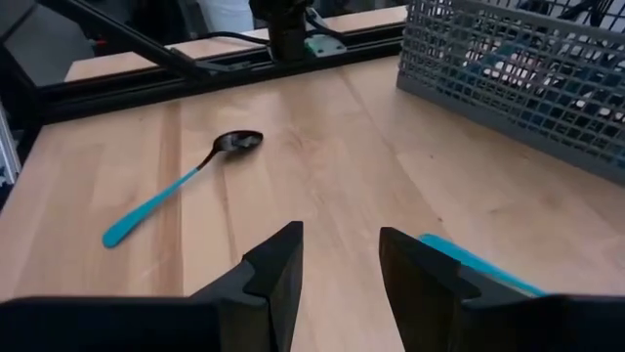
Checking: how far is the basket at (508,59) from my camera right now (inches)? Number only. 12.7
